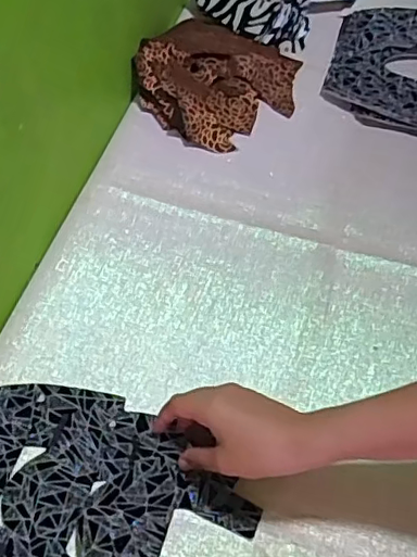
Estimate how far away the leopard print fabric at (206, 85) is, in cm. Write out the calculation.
Edges: (137, 49), (291, 116)
True size ≈ 20.5 cm
Size in the image = √((291 - 137)² + (116 - 49)²) = 168 px
Focal length ≈ 610 px
Depth = focal length · true size / size in the image = 610 · 20.5 / 168 = 74.4 cm
